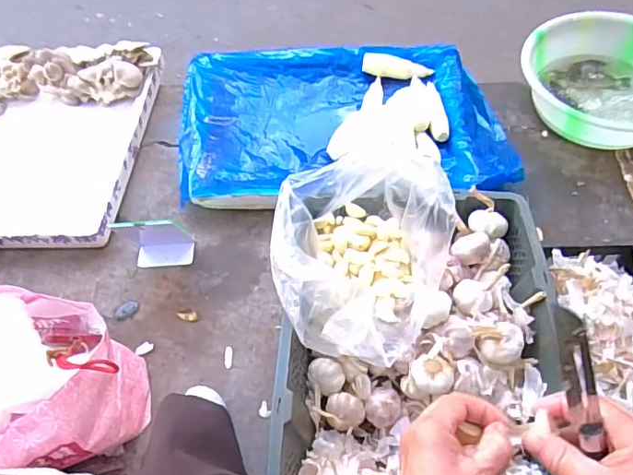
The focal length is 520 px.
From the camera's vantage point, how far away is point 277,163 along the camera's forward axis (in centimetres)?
114.1

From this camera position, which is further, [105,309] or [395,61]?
[395,61]

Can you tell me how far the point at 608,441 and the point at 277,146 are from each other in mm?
945

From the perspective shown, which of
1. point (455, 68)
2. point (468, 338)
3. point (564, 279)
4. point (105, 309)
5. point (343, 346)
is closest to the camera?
point (343, 346)

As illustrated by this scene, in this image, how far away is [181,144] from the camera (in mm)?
1128

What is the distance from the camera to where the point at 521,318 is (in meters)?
0.692

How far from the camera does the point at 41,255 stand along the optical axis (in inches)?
41.62

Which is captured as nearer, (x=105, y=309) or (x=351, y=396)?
(x=351, y=396)

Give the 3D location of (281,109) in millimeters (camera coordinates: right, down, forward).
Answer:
(-83, -306, 1233)

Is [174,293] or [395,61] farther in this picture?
[395,61]

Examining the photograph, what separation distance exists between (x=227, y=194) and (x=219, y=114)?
0.247 metres

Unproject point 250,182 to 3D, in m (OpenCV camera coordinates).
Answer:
(-0.140, -0.117, 1.098)

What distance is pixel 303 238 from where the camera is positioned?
2.248ft

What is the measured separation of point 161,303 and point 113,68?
24.10 inches

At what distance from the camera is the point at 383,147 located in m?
1.105

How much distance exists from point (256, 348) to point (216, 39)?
201.6 centimetres

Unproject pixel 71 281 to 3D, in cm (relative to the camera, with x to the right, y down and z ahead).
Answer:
(-48.2, 8.7, 103.1)

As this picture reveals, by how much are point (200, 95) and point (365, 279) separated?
0.724 meters

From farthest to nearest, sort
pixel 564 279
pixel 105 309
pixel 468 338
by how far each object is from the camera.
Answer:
1. pixel 105 309
2. pixel 564 279
3. pixel 468 338

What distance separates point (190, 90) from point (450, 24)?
6.127ft

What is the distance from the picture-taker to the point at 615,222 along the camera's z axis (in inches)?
40.66

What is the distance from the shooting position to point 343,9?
2.635 m

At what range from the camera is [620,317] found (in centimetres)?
68.0
